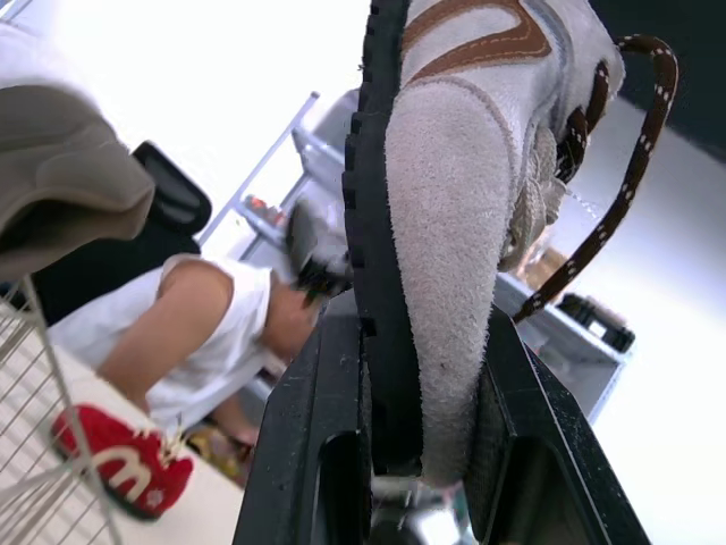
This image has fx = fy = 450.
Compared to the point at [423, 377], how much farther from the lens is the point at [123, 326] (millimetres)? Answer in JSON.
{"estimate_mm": 812}

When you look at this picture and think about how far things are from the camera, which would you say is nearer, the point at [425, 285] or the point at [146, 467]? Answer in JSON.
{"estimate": "point at [425, 285]"}

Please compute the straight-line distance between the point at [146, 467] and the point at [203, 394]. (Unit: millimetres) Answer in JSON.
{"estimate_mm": 548}

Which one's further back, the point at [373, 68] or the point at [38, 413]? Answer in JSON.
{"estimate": "point at [38, 413]"}

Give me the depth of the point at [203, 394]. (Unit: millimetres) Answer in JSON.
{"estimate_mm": 980}

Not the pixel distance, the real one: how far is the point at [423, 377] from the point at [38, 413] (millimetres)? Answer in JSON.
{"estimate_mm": 567}

